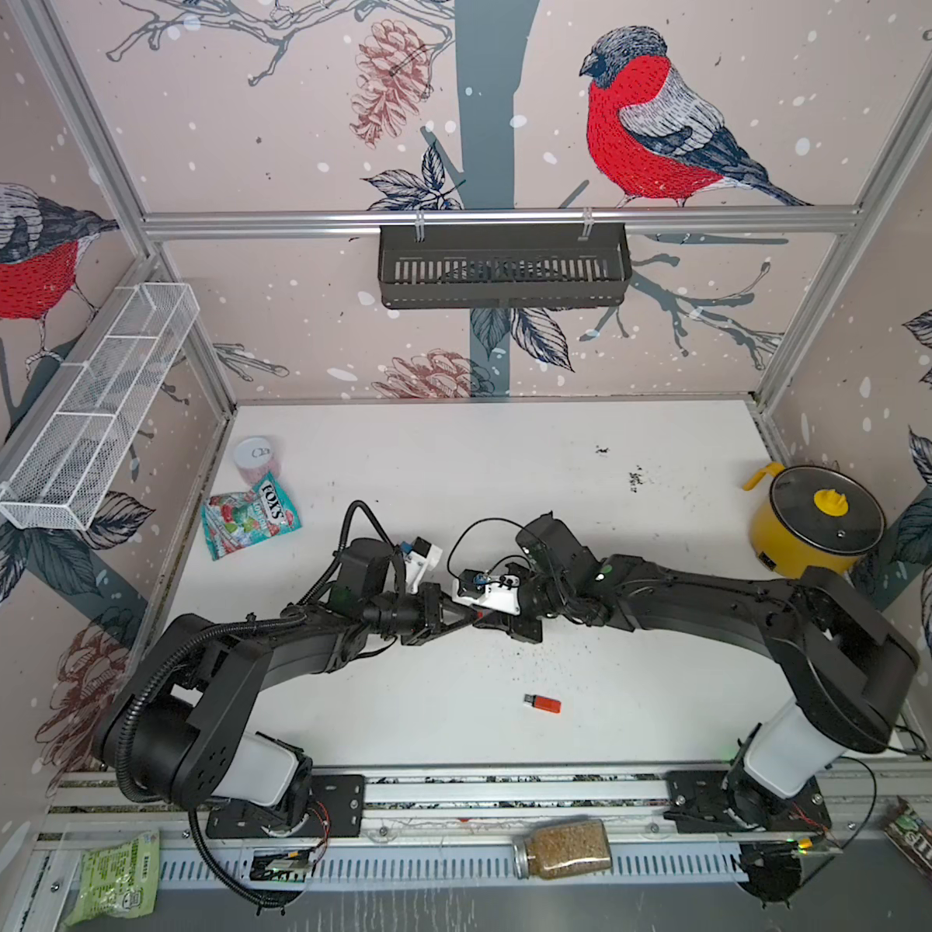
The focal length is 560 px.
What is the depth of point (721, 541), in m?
1.008
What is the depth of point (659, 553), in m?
1.000
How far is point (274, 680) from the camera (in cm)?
54.7
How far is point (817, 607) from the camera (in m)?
0.514
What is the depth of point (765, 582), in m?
0.514
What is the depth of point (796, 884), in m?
0.701
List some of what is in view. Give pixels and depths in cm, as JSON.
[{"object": "red usb drive", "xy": [536, 701], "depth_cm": 83.0}, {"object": "pink can", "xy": [254, 457], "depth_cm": 107.1}, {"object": "glass jar of seeds", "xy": [560, 849], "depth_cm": 67.4}, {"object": "green candy packet", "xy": [231, 521], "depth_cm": 99.4}]
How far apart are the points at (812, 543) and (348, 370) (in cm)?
92.0
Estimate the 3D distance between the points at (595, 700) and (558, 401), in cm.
64.2
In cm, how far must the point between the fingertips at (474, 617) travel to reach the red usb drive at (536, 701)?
15.1
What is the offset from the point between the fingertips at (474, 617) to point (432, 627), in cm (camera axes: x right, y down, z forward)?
-5.8, -1.3, -8.7
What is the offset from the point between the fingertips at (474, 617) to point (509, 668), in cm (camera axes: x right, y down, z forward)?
5.4, 8.6, 2.8
